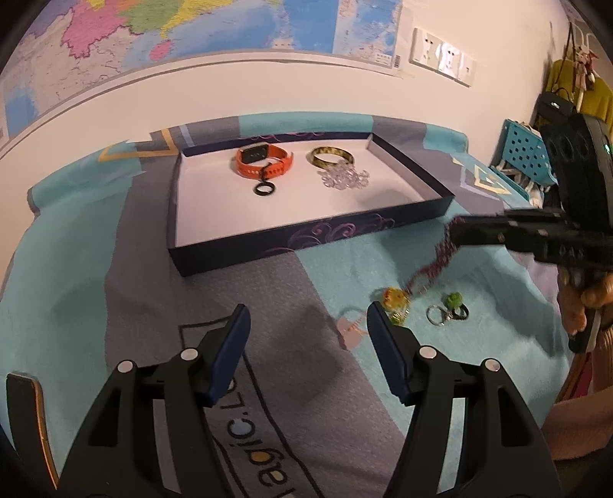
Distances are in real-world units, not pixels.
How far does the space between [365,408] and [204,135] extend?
38.2 centimetres

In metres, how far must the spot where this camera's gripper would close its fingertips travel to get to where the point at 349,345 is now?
0.042

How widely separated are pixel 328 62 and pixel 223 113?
197mm

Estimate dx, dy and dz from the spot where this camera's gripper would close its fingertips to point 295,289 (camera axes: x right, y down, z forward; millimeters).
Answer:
(-9, -4, 40)

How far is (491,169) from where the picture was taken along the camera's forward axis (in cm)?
69.4

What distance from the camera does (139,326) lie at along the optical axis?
0.419 ft

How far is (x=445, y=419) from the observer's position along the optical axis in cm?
4.2

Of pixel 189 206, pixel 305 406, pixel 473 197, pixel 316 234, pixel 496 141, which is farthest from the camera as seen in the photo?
pixel 496 141

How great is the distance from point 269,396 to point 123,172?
374 millimetres

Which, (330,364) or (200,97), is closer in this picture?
(330,364)

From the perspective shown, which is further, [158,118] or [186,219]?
[158,118]

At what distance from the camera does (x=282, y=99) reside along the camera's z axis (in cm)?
33.3

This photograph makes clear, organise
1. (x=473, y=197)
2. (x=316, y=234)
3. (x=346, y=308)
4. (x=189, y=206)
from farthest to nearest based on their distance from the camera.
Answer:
1. (x=473, y=197)
2. (x=189, y=206)
3. (x=316, y=234)
4. (x=346, y=308)

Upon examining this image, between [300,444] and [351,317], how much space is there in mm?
92

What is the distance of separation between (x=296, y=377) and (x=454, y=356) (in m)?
0.117

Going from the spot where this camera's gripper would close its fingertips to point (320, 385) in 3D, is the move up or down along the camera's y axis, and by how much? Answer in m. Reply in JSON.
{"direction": "down", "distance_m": 0.047}

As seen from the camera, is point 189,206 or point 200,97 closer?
point 189,206

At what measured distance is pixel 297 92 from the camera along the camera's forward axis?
0.332 metres

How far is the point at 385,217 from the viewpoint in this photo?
208mm

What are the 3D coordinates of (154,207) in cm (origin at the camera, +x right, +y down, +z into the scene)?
(-16.9, -4.4, 21.6)

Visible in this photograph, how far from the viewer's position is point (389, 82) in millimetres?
369

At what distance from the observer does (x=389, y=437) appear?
98 mm

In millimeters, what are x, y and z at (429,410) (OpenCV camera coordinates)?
(34, 45, 47)

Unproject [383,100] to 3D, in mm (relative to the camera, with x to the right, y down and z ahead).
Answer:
(153, -298, 394)

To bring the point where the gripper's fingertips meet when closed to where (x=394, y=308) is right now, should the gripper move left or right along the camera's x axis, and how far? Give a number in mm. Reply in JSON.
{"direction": "right", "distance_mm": 63}

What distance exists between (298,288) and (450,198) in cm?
20.3

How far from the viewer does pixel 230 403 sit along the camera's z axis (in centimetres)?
10.7
